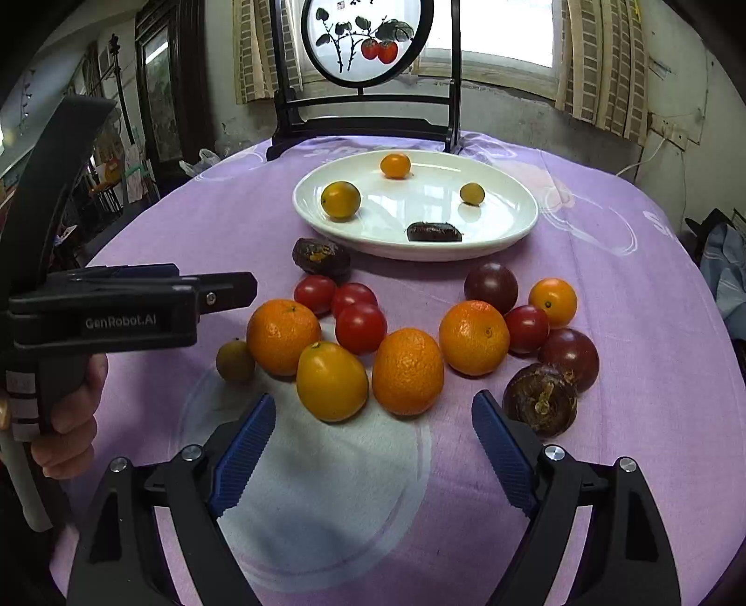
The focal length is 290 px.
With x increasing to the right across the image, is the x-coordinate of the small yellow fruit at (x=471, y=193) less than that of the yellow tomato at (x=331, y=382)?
no

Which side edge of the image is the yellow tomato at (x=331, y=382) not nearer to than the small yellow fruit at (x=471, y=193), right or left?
right

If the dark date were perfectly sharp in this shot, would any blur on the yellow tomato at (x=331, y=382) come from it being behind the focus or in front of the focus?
in front of the focus

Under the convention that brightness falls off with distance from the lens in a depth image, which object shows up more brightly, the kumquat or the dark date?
the kumquat

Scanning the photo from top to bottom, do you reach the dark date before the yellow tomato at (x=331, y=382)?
yes

